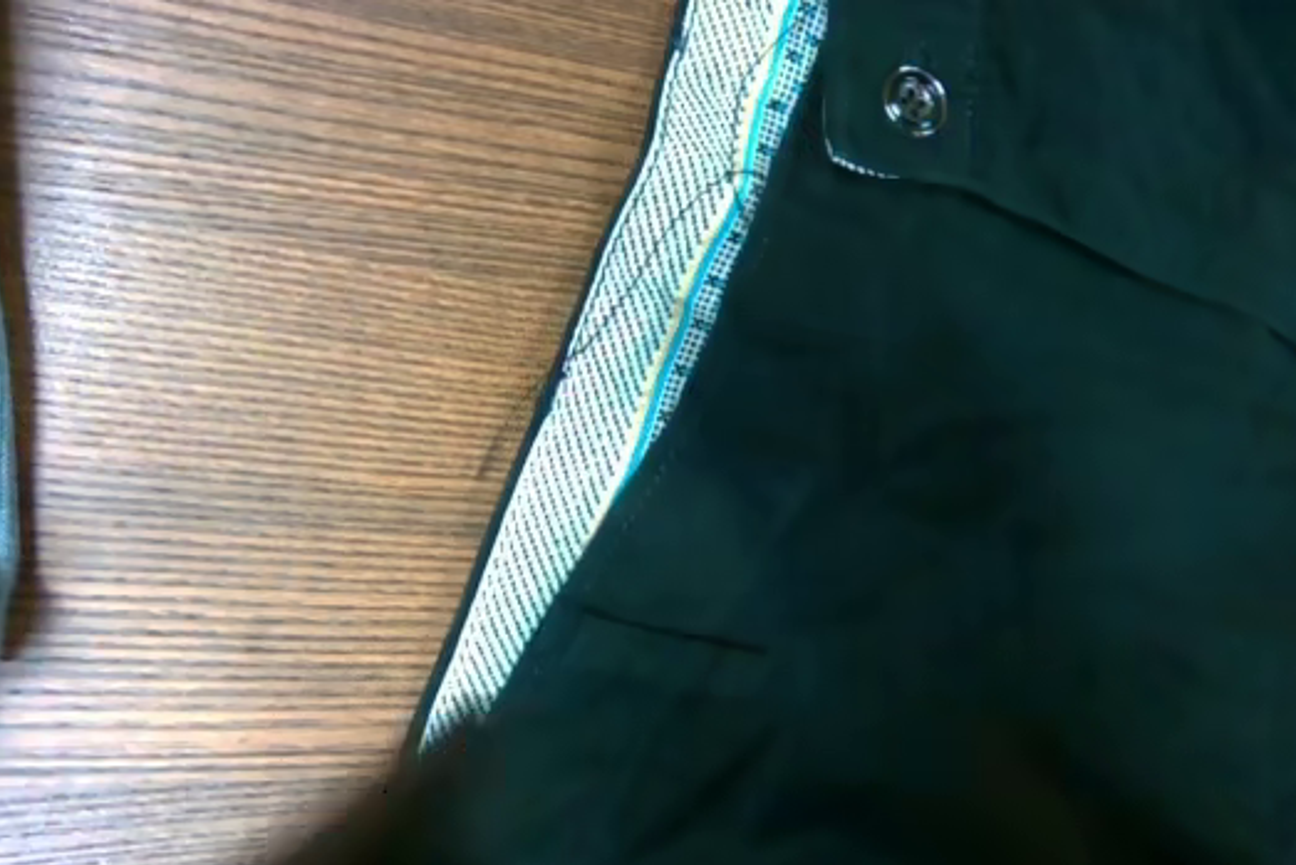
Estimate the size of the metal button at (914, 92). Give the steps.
Real span ≈ 1.5 cm
Opposite edges: (914, 68), (914, 137)
Span in the image = 137 - 68 = 69 px
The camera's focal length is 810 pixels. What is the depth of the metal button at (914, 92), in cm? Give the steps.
Distance from the camera = focal length × real span / span in the image = 810 × 1.5 / 69 = 17.6 cm
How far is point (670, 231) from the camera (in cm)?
15.9
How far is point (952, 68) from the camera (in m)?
0.173
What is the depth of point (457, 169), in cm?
15.1
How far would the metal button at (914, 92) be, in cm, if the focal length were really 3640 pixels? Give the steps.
Distance from the camera = focal length × real span / span in the image = 3640 × 1.5 / 69 = 79.1 cm
